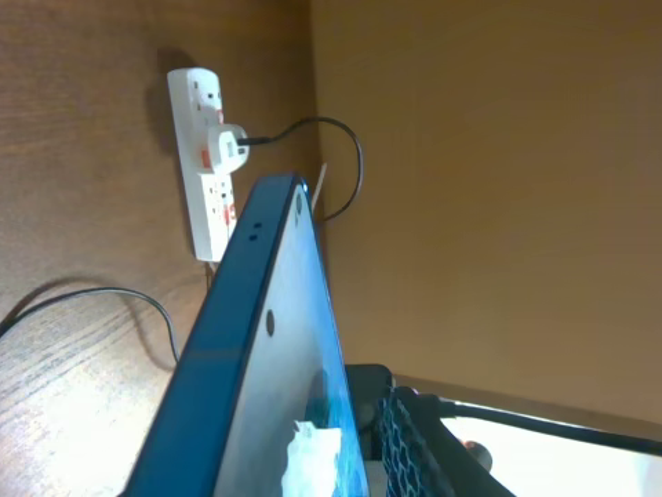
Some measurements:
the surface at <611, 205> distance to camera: 70.0 cm.
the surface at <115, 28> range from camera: 39.0 cm.
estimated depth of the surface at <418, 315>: 89.8 cm.
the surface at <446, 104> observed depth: 75.3 cm.
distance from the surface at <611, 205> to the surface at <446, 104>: 30.9 cm.
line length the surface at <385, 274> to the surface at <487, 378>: 29.2 cm.
